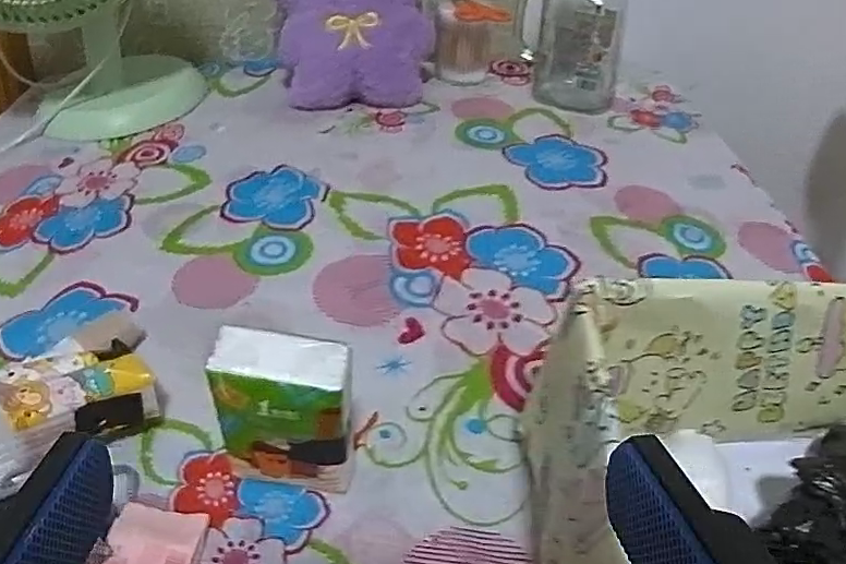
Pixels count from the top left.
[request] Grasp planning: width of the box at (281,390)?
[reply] 2.0 inches
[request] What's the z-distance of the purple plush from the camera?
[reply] 22.3 inches
